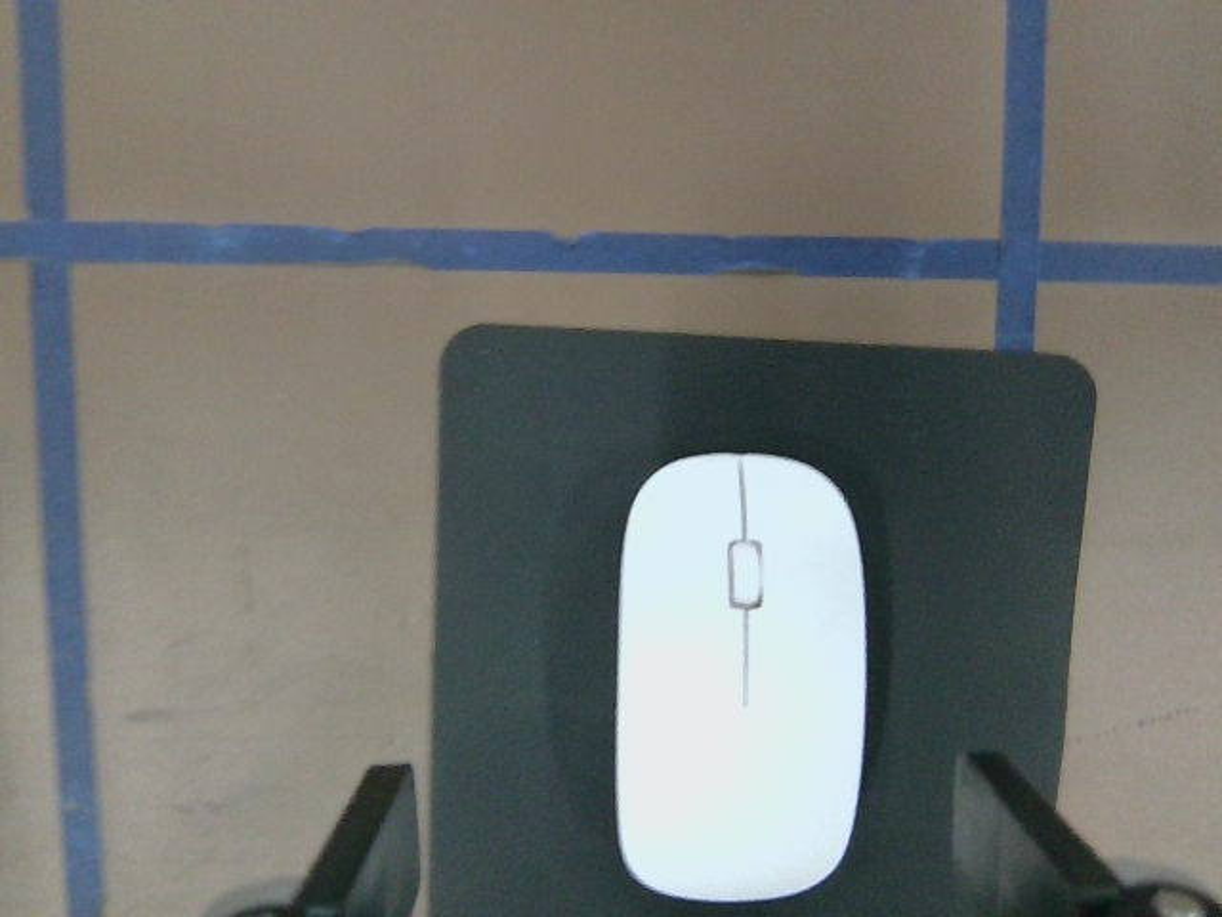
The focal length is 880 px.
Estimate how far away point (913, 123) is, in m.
0.211
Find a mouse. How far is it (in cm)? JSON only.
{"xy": [739, 663], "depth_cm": 19.9}
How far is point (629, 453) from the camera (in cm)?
21.8
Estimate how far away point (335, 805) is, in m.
0.226
